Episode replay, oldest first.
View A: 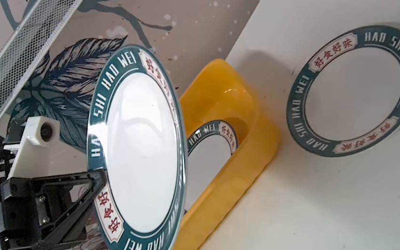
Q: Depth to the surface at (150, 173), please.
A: ~287 millimetres.
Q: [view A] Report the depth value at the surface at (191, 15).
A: ~733 millimetres.
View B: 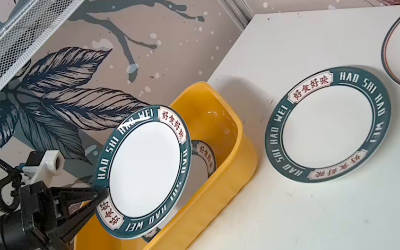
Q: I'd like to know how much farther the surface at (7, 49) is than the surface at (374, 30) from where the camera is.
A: ~82 millimetres.
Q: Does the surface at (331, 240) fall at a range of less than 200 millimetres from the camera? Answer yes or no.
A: No.
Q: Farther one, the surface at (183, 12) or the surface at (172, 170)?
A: The surface at (183, 12).
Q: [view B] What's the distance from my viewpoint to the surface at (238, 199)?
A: ~484 millimetres.
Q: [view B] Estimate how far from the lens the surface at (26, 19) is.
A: ~572 millimetres.
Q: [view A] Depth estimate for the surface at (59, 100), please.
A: ~670 millimetres.
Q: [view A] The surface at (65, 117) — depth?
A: ~684 millimetres.
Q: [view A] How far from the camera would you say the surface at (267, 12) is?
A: ~668 millimetres.
